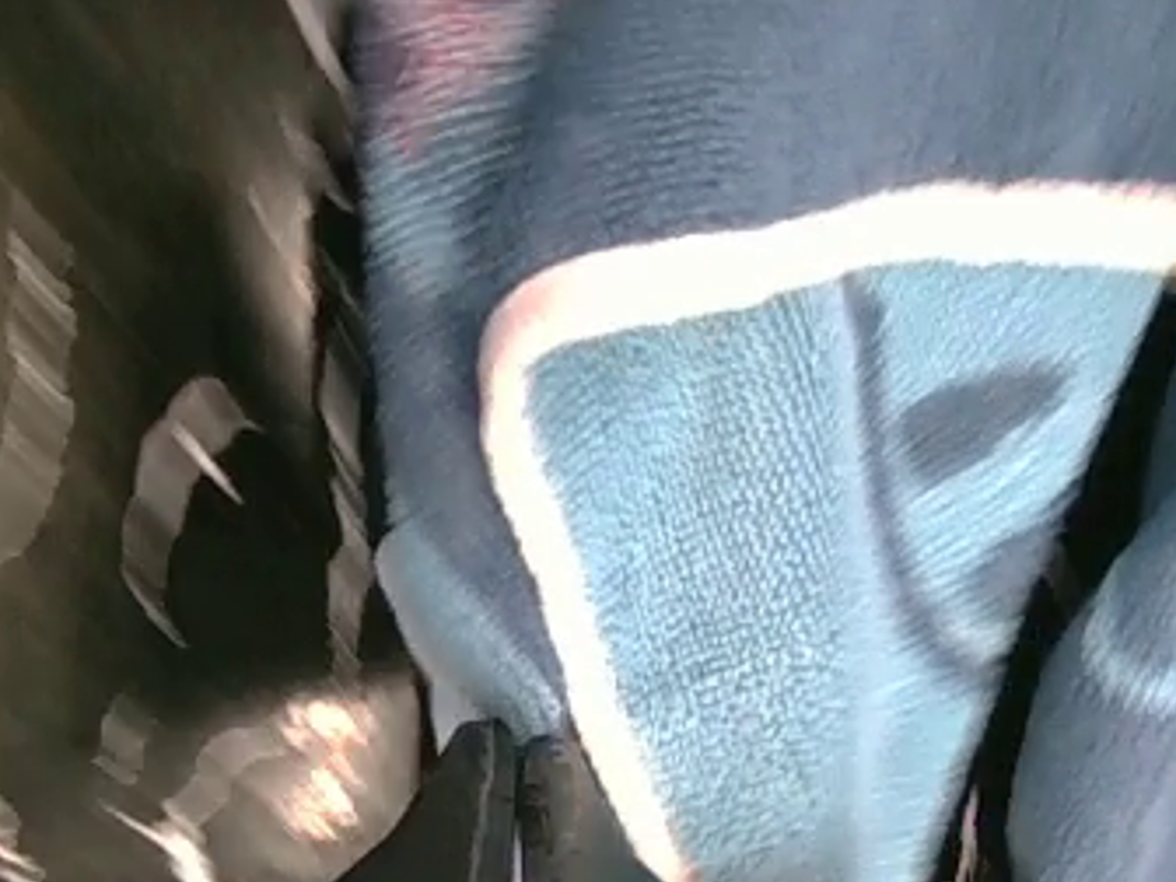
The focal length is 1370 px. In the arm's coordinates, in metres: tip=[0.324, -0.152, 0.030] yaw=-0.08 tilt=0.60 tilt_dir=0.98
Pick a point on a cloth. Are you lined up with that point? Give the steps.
Cloth: at (820, 96)
Where the gripper would land if lowered straight down: (523, 777)
Error right in the picture ≈ 0.027 m
Error up in the picture ≈ 0.070 m
Picture right, in the arm's axes = (cos(yaw), sin(yaw)) = (cos(-0.08), sin(-0.08)) = (0.997, -0.080)
Picture up, in the arm's axes = (-sin(yaw), cos(yaw)) = (0.080, 0.997)
Move = error right * picture right + error up * picture up = 0.027 * (0.997, -0.080) + 0.070 * (0.080, 0.997) = (0.033, 0.068) m
Target = tip + move = (0.324, -0.152) + (0.033, 0.068) = (0.357, -0.084) m
Distance to move = sqrt(0.033^2 + 0.068^2) = 0.076 m
Lined up (within 0.02 m)? 0.076 >= 0.02, so no
